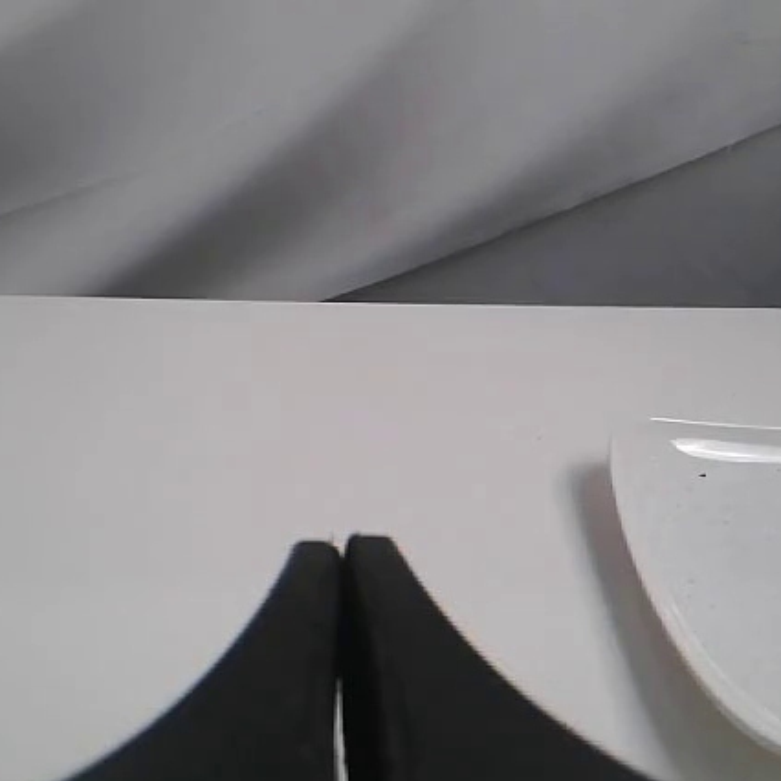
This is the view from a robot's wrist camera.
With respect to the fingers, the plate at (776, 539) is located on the right.
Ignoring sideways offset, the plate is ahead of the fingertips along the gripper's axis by 252 mm.
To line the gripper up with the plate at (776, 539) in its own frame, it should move 192 mm to the right and 126 mm down.
